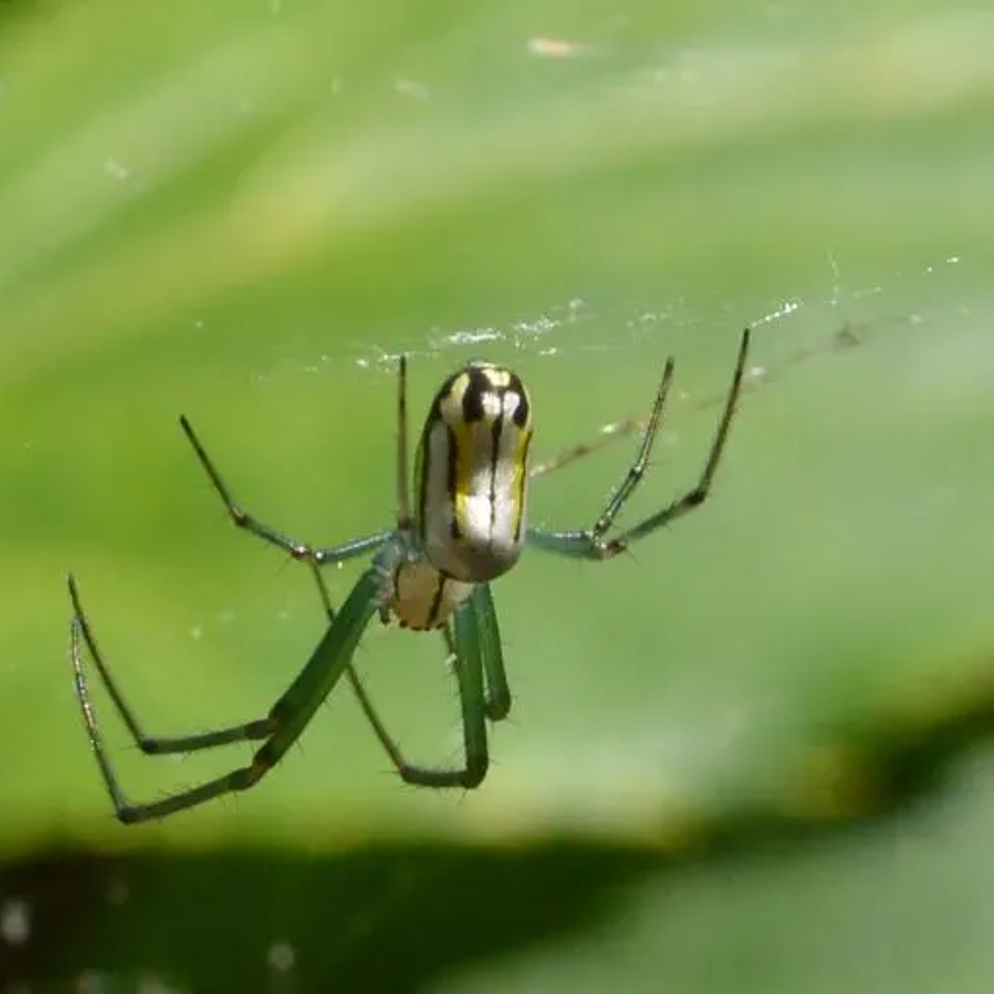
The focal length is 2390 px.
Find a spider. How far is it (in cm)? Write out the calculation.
Position in the image: (414, 577)
Edges: (110, 793), (748, 336)
Size in the image = √((748 − 110)² + (793 − 336)²) = 785 px
True size ≈ 1.6 cm
Distance from the camera = focal length × true size ÷ size in the image = 2390 × 1.6 ÷ 785 = 4.9 cm
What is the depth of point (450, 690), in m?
0.05
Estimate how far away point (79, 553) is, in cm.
5.0
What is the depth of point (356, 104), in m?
0.05
